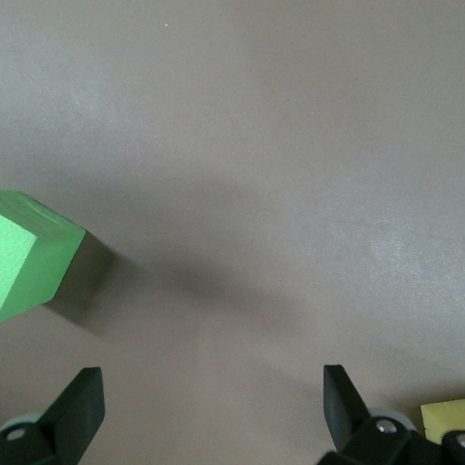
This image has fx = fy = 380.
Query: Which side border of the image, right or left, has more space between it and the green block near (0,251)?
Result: right
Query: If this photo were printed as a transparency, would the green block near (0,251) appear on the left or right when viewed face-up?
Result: left
